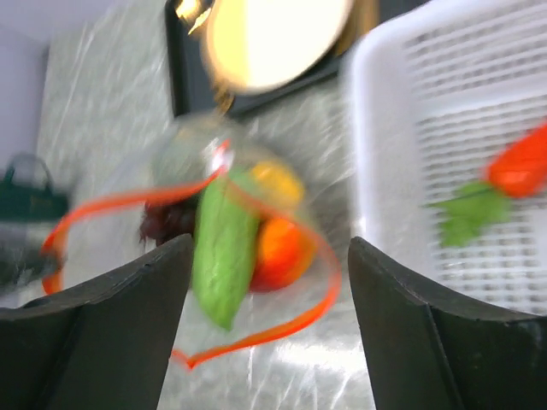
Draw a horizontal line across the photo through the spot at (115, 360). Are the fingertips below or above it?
Above
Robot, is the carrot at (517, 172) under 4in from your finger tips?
Nope
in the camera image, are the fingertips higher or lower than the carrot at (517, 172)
Lower
